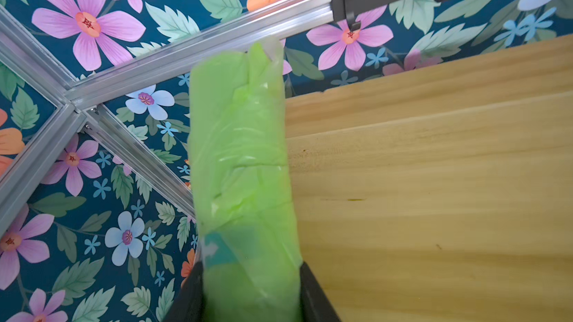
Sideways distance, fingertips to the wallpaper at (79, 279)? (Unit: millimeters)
268 mm to the left to line up with the wallpaper at (79, 279).
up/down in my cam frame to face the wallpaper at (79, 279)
In the picture, down.
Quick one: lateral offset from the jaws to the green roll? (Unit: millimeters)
From here, 5 mm to the left.
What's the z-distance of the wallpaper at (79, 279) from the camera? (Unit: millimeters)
It's about 356 mm away.
